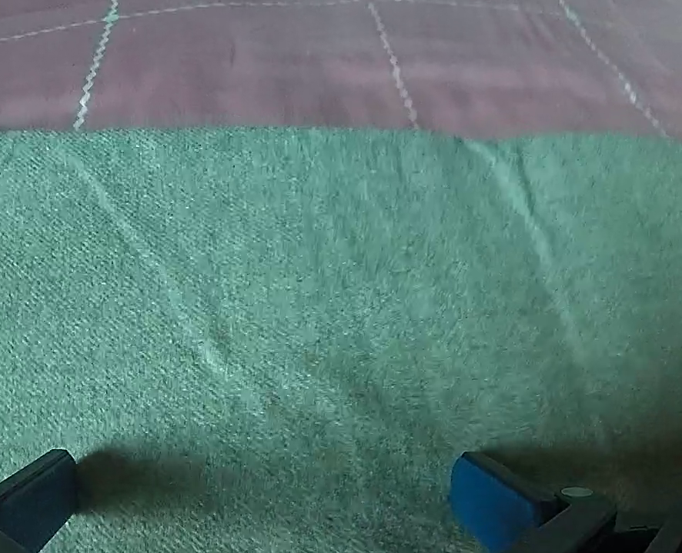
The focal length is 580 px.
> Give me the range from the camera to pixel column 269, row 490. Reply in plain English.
The z-distance from the camera to pixel column 269, row 490 is 14.0 cm.
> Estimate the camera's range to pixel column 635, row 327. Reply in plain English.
Pixel column 635, row 327 appears at a camera distance of 18.5 cm.
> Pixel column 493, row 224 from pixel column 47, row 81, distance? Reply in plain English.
The actual distance between pixel column 493, row 224 and pixel column 47, row 81 is close to 21.6 cm.
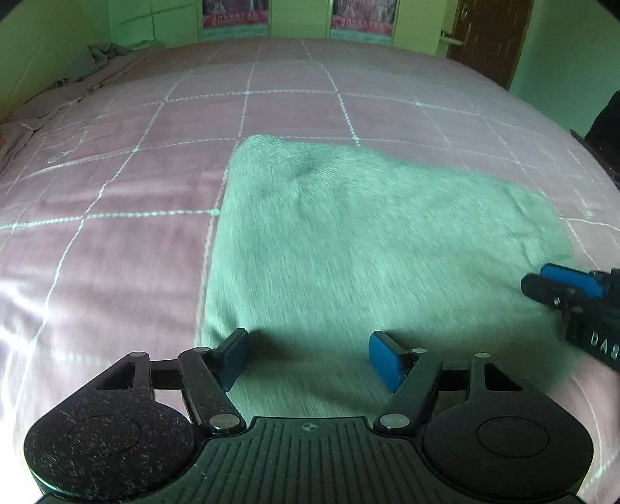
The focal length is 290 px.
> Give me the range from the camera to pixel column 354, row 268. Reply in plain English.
The z-distance from the camera to pixel column 354, row 268 is 14.1 cm.
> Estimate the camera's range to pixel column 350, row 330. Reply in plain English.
Pixel column 350, row 330 appears at a camera distance of 12.6 cm.
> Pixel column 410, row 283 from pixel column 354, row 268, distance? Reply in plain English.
The actual distance between pixel column 410, row 283 and pixel column 354, row 268 is close to 3.0 cm.
